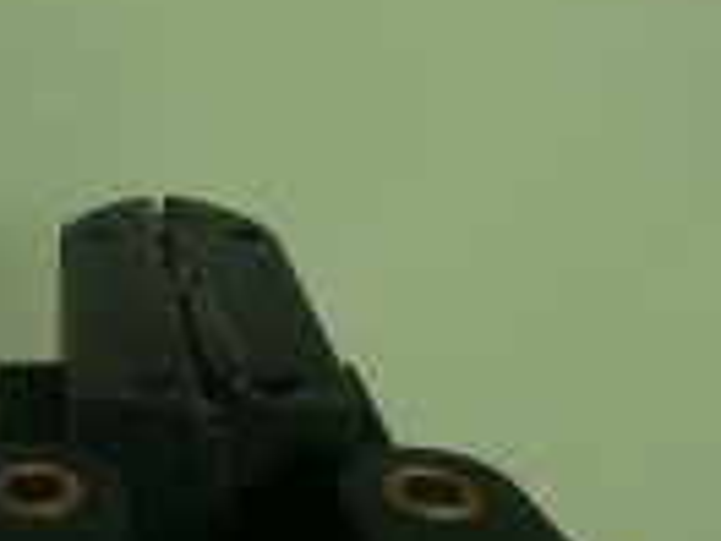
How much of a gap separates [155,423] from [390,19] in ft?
0.361

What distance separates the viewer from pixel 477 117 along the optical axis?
0.171 metres

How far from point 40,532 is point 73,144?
8.7cm

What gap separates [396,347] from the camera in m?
0.150

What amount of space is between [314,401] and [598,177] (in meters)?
0.106

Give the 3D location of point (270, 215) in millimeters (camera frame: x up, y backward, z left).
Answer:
(7, -151, 12)

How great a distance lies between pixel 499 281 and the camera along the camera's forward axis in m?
0.161

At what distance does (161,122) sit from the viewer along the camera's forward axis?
0.150m

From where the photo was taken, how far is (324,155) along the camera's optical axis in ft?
0.520

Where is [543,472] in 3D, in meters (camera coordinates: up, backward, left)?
(-0.024, -0.152, -0.020)

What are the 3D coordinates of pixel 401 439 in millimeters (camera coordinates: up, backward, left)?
(-20, -145, -4)

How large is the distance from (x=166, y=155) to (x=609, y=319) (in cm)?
6.1

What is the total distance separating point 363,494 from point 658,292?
10.5 cm

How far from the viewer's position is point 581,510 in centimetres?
15.1

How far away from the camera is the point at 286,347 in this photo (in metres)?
0.082

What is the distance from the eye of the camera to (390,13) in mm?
173

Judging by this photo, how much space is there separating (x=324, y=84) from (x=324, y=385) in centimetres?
9.1

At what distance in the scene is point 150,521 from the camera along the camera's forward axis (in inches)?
2.94
